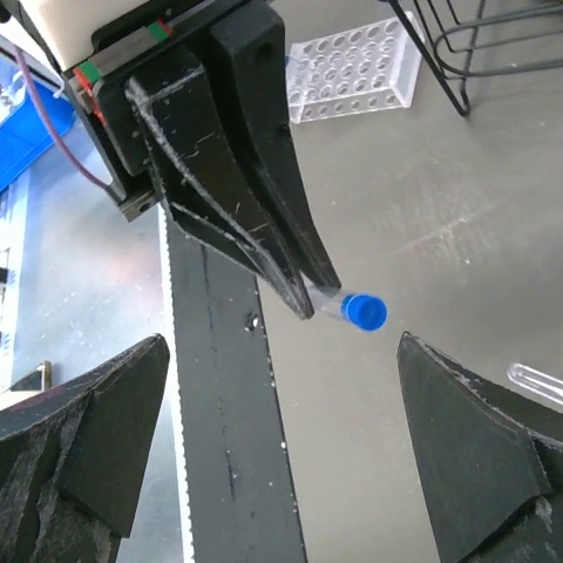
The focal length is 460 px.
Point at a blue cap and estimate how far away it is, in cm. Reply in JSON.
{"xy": [366, 311], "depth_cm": 16.6}
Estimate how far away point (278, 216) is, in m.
0.184
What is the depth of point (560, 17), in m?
0.354
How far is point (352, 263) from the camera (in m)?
0.404
